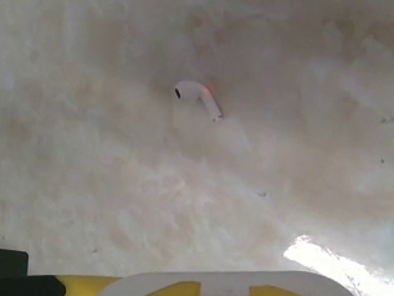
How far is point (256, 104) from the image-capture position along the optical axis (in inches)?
10.73

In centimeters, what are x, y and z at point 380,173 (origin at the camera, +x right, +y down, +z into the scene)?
(8.9, 1.2, 23.2)

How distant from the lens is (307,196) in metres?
0.259

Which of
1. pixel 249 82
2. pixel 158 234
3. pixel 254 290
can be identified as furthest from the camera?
pixel 158 234

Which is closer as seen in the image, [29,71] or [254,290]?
[254,290]

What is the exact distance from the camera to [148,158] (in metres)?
0.332

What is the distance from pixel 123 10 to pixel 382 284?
23.3cm

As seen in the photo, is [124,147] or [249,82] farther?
[124,147]

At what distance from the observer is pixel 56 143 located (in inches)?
15.63

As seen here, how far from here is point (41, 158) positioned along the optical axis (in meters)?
0.413

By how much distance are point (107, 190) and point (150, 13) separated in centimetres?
13.2

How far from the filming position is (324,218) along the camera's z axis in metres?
0.254

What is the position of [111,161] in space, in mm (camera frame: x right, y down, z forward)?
(-61, 9, 357)

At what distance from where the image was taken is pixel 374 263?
9.43 inches

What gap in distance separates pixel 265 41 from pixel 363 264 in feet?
0.416

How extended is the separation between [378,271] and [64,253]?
260mm

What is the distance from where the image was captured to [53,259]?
0.419m

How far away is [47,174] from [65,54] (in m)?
0.101

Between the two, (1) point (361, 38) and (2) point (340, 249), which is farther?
(2) point (340, 249)

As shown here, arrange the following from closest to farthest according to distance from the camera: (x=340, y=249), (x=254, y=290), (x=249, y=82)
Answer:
(x=254, y=290), (x=340, y=249), (x=249, y=82)

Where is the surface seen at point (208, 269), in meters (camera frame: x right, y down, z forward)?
(0.007, 0.075, 0.310)

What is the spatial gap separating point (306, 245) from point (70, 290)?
16.9 cm

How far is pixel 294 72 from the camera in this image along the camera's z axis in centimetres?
25.5
